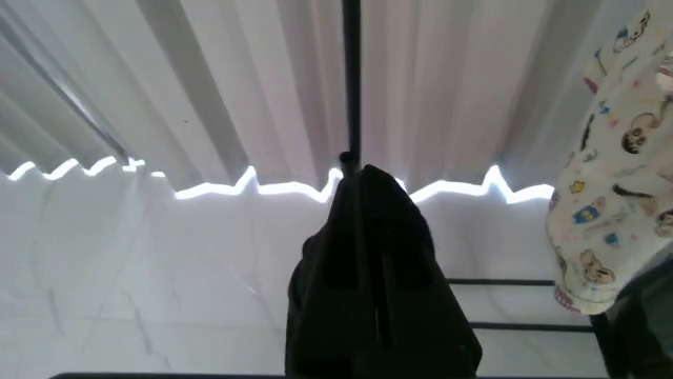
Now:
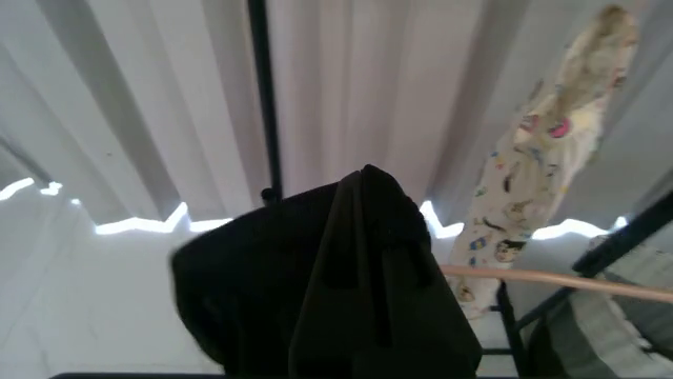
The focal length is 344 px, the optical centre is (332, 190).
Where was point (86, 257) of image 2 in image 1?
[165, 227]
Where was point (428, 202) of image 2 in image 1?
[495, 167]
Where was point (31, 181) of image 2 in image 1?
[113, 159]
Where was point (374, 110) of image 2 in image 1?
[446, 70]
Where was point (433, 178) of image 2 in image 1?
[503, 143]
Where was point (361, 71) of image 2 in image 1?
[433, 28]
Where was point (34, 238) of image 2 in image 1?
[120, 209]
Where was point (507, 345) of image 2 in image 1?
[589, 323]
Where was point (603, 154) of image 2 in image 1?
out of view
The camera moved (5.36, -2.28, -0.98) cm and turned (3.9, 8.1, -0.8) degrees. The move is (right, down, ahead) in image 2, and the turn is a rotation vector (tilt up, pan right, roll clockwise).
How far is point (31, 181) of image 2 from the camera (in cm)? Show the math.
Match in image 1: (113, 159)
Lens distortion: small
With the camera's turn undone = (113, 159) rotated by (-3.9, -8.1, 0.8) degrees = (39, 177)
Parallax in x = 39 − 31 = 8 px, too small to triangulate
Depth ≈ 139.0 cm
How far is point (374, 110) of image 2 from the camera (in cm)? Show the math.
Match in image 1: (446, 70)
Lens distortion: small
With the camera's turn undone = (446, 70) rotated by (-3.9, -8.1, 0.8) degrees = (394, 101)
Parallax in x = 394 − 374 = 20 px
Pixels from centre = 394 − 332 = 62 px
Depth = (focal length × move right − pixels from centre × move ahead) ÷ parallax = (344 × 5.36 − 62 × (-0.98)) ÷ 20 = (1843.84 − (-60.76)) ÷ 20 = 1904.6 ÷ 20 = 95.2 cm
